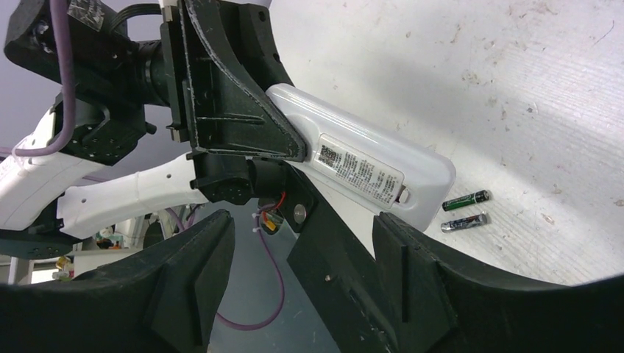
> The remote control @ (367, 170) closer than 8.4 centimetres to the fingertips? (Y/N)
Y
